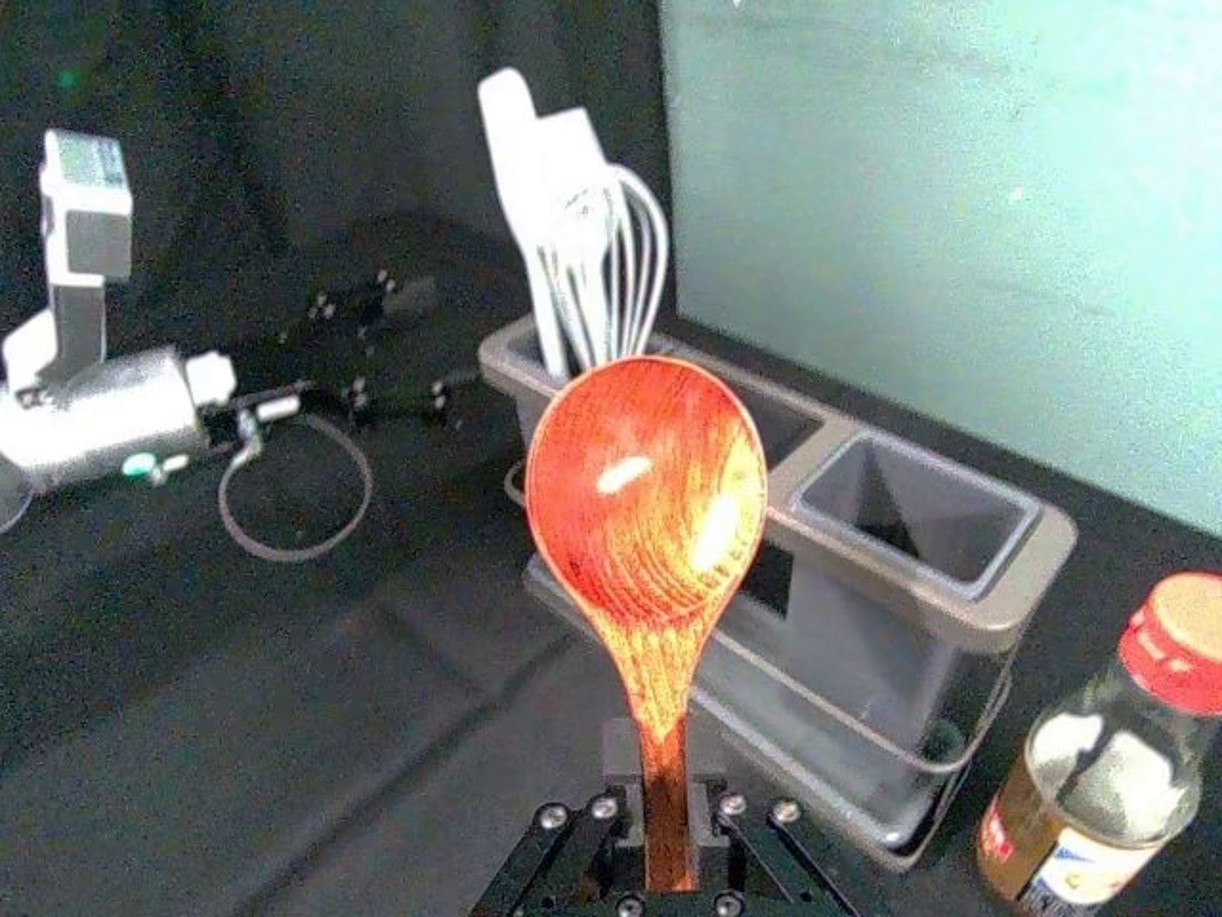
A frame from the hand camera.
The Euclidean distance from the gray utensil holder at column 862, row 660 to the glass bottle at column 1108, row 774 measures 77 mm.
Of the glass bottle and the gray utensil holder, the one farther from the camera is the gray utensil holder.
